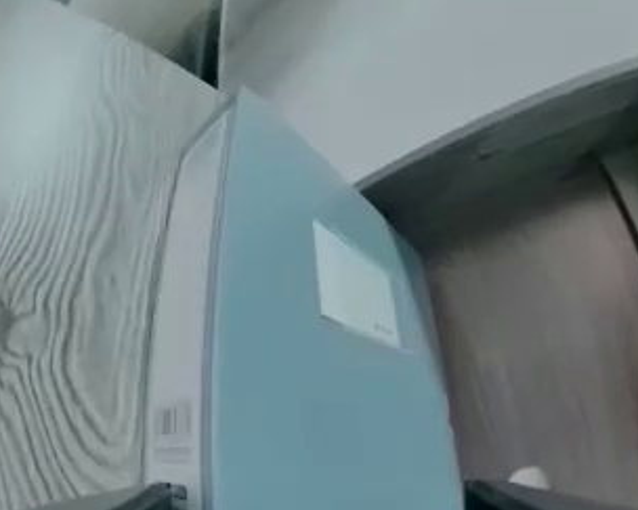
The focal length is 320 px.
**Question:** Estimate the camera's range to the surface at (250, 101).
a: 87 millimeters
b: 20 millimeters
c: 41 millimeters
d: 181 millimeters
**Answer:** d: 181 millimeters

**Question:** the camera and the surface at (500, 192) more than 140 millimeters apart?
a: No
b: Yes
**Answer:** b: Yes

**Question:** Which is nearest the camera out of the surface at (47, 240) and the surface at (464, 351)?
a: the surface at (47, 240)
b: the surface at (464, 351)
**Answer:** a: the surface at (47, 240)

